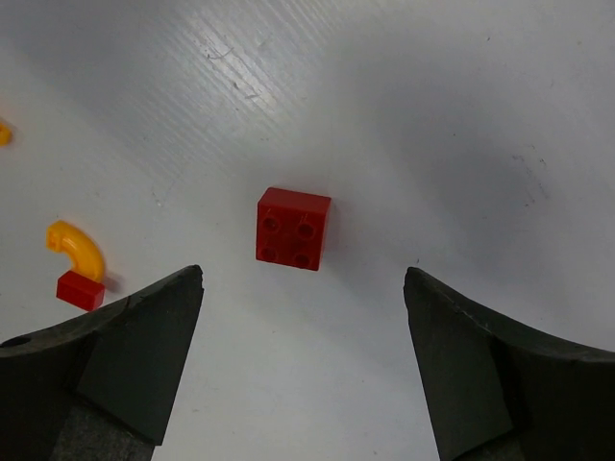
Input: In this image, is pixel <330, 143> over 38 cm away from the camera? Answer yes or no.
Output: no
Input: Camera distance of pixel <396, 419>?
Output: The estimated depth of pixel <396, 419> from the camera is 25 cm.
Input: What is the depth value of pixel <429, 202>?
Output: In this image, the depth of pixel <429, 202> is roughly 18 cm.
